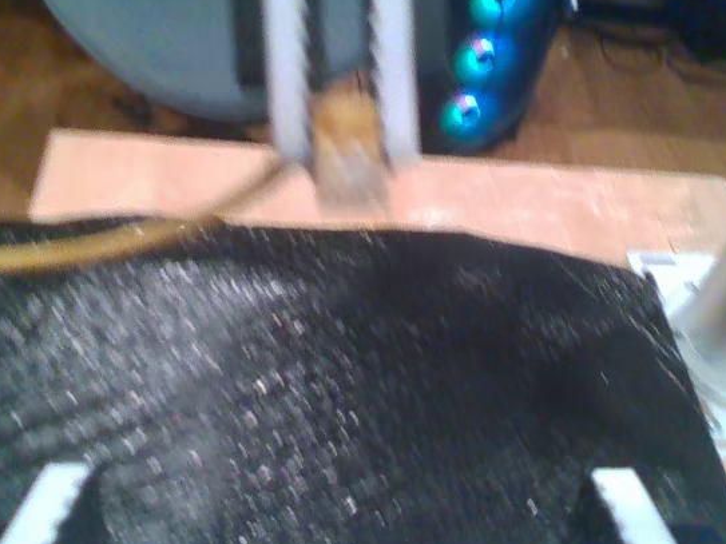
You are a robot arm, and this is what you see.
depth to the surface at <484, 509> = 42.4 centimetres
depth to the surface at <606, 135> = 225.0 centimetres
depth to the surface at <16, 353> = 44.5 centimetres
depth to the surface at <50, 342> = 45.2 centimetres
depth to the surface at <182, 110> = 131.2 centimetres
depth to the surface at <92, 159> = 66.8 centimetres
